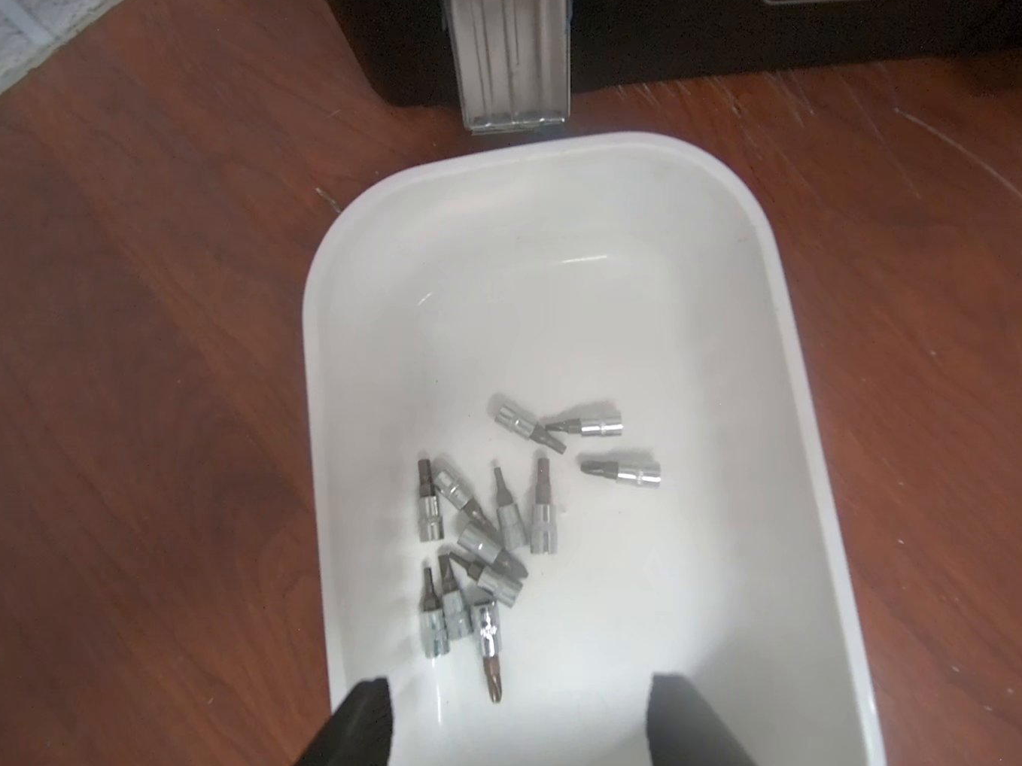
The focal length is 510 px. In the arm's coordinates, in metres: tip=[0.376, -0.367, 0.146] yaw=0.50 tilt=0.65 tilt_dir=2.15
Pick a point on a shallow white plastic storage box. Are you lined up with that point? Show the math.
Shallow white plastic storage box: pixel (564, 317)
Spot straight below the gripper: (543, 579)
Error right in the picture ≈ 0.010 m
Error up in the picture ≈ 0.113 m
Picture right, in the arm's axes = (cos(yaw), sin(yaw)) = (cos(0.50), sin(0.50)) = (0.878, 0.479)
Picture up, in the arm's axes = (-sin(yaw), cos(yaw)) = (-0.479, 0.878)
Move = error right · picture right + error up · picture up = 0.010 · (0.878, 0.479) + 0.113 · (-0.479, 0.878) = (-0.045, 0.104) m
New position = tip + move = (0.376, -0.367) + (-0.045, 0.104) = (0.331, -0.263) m
Length of the move = √((-0.045)² + 0.104²) = 0.113 m
Lined up (within 0.02 m)? 0.113 ≥ 0.02, so no
